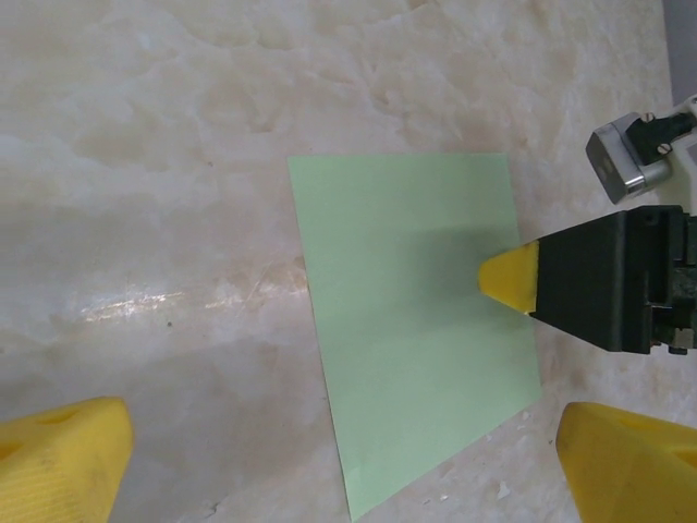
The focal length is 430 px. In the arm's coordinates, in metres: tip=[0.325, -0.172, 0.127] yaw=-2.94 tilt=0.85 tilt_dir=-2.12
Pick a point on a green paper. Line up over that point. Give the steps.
Green paper: pixel (429, 362)
Going straight down, the gripper lands at: (183, 371)
Error right in the image ≈ 0.151 m
Error up in the image ≈ -0.004 m
Image right, in the arm's axes = (cos(yaw), sin(yaw)) = (cos(-2.94), sin(-2.94)) = (-0.980, -0.200)
Image up, in the arm's axes = (-sin(yaw), cos(yaw)) = (0.200, -0.980)
Move = error right · image right + error up · image up = 0.151 · (-0.980, -0.200) + (-0.004) · (0.200, -0.980) = (-0.149, -0.026) m
New position = tip + move = (0.325, -0.172) + (-0.149, -0.026) = (0.176, -0.198) m
Distance to move = √((-0.149)² + (-0.026)²) = 0.151 m
Lined up to begin with (within 0.02 m)? 0.151 ≥ 0.02, so no
